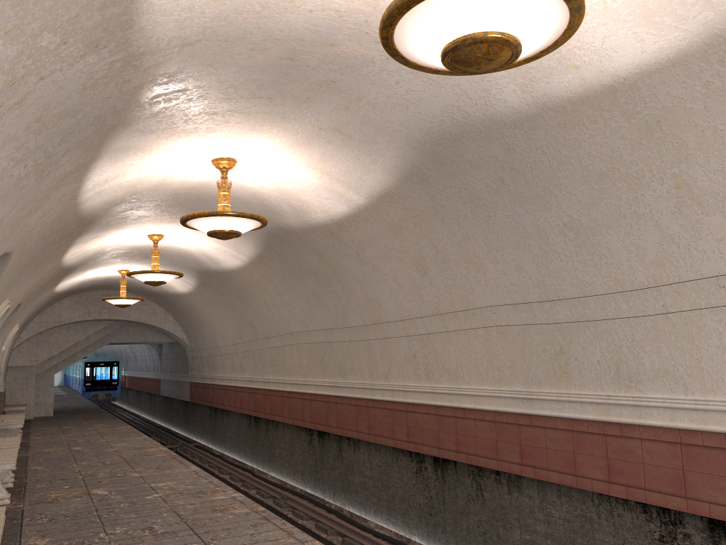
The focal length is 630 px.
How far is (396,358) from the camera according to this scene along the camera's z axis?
9307mm

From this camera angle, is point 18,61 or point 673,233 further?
point 673,233

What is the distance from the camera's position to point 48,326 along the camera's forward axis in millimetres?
19258

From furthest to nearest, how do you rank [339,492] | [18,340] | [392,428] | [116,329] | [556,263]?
[116,329] > [18,340] > [339,492] > [392,428] > [556,263]

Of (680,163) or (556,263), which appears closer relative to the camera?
(680,163)

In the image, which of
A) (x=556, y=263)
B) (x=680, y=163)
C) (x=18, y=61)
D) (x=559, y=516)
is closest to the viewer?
(x=18, y=61)

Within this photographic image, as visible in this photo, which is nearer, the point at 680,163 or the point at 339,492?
the point at 680,163

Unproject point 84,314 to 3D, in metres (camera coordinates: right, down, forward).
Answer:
(-8.76, 1.32, 19.74)

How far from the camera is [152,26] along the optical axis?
3.69 meters

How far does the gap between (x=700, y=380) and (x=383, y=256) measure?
438 cm

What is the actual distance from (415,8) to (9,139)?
2470mm

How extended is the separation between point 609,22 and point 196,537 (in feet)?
18.2

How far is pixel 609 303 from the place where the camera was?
576 centimetres

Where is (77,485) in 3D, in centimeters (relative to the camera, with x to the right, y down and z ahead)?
(-398, 296, 876)

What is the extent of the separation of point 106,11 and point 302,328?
30.8 feet

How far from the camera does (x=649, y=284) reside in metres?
5.34

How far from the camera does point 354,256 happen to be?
9.11 metres

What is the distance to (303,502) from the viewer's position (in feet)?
35.5

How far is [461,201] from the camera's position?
6616 millimetres

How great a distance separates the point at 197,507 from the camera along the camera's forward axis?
7.21m

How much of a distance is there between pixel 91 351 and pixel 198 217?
17.2m

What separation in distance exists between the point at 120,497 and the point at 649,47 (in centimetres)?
753

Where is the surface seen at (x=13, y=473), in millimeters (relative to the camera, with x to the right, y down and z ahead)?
(-5188, 2980, 9323)
